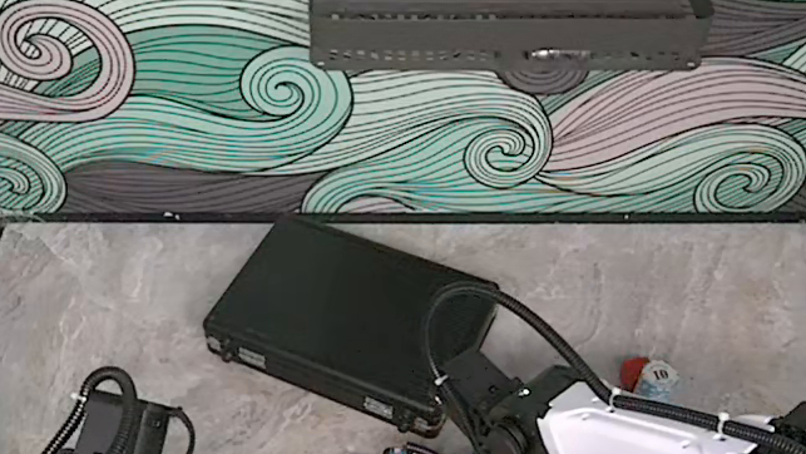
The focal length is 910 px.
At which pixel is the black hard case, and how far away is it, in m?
(327, 309), 1.296 m
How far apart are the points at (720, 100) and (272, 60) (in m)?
0.56
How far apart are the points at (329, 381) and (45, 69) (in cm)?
51.6
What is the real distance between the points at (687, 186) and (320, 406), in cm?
59.8
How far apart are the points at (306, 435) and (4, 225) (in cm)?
55.0
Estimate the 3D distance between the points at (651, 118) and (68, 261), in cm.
77.8
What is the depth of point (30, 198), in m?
1.26
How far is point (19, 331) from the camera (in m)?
1.11
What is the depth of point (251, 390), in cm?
105.9
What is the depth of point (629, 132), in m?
1.19
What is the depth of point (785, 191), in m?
1.26
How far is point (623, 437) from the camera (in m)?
0.62
